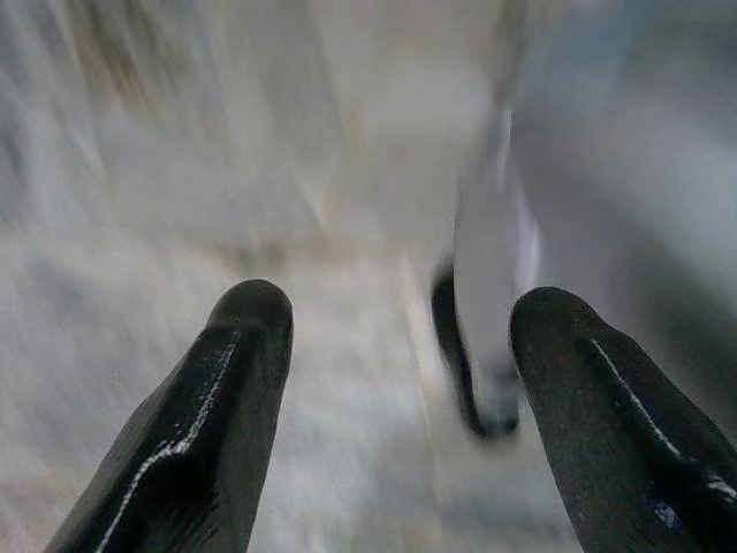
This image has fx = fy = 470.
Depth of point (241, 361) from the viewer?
Close to 69 mm.
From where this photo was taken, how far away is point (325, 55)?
Roughly 573 mm from the viewpoint.
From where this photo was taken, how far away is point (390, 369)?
I'd estimate 561 mm.
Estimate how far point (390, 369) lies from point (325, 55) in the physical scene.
That's roughly 392 mm.
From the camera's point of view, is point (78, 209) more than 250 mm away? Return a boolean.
true
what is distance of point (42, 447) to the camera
Approximately 632 mm.
